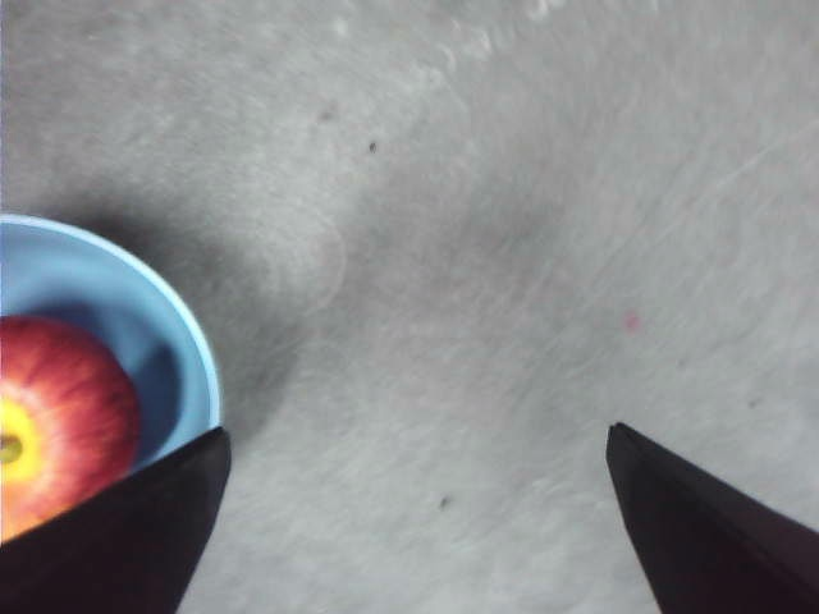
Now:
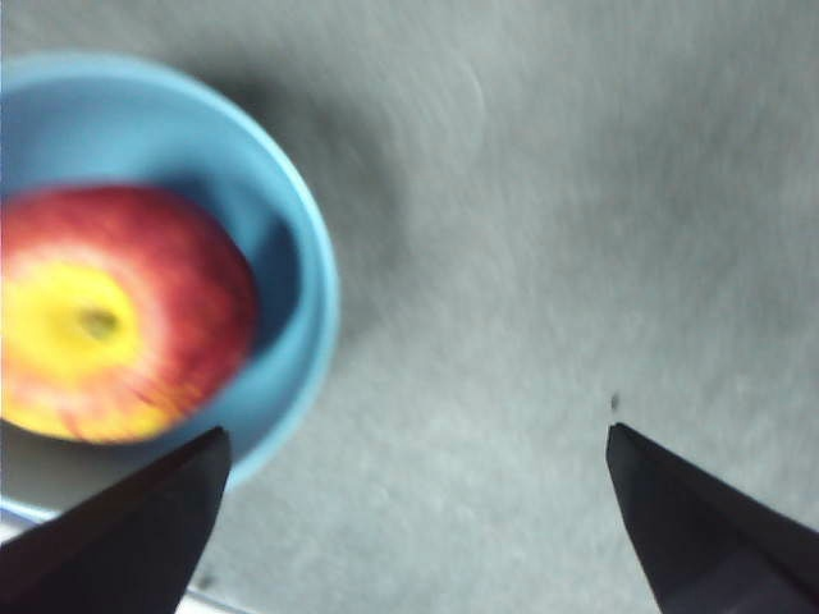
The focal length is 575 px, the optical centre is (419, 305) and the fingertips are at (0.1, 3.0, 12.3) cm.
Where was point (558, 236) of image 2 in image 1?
[402, 363]
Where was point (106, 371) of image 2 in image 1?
[7, 492]
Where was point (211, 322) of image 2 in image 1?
[105, 441]
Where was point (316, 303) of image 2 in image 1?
[198, 414]
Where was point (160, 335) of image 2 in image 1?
[58, 455]
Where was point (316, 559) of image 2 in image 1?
out of view
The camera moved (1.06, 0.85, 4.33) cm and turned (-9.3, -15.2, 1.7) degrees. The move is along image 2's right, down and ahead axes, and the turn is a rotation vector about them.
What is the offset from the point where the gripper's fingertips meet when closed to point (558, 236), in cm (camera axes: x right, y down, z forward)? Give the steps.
In image 1: (402, 363)
Lens distortion: small
Without the rotation = (402, 363) rotated by (9.3, 15.2, -1.7) degrees = (558, 267)
Shift in y = 267 - 236 = 31 px
Pixels from centre = 267 - 305 = -38 px
Depth = (focal length × move down - pixels from centre × move ahead) / shift = (575 × 0.85 - (-38) × 4.33) / 31 = (488.75 - (-164.54)) / 31 = 653.29 / 31 = 21.1 cm
Right of the camera = (x - centre x) × depth / focal length = (558 - 419) × 21.1 / 575 = 5.1 cm
Down from the camera = (y - centre y) × depth / focal length = (236 - 305) × 21.1 / 575 = -2.5 cm
From the fingertips = (right, down, depth) - fingertips = (5.1, -2.5, 21.1) - (0.1, 3.0, 12.3) = (5.0, -5.5, 8.8) cm
Between the fingers? no
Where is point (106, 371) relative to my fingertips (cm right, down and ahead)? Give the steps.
In image 1: (7, 492)
Lens distortion: small
Without the rotation = (7, 492) rotated by (9.3, 15.2, -1.7) degrees = (218, 384)
Shift in x = 218 - 106 = 112 px
Pixels from centre = 218 - 419 = -201 px
Depth = (focal length × move right - pixels from centre × move ahead) / shift = (575 × 1.06 - (-201) × 4.33) / 112 = (609.5 - (-870.33)) / 112 = 1479.83 / 112 = 13.2 cm
Right of the camera = (x - centre x) × depth / focal length = (106 - 419) × 13.2 / 575 = -7.2 cm
Down from the camera = (y - centre y) × depth / focal length = (371 - 305) × 13.2 / 575 = 1.5 cm
From the fingertips = (right, down, depth) - fingertips = (-7.2, 1.5, 13.2) - (0.1, 3.0, 12.3) = (-7.3, -1.5, 0.9) cm
Between the fingers? no
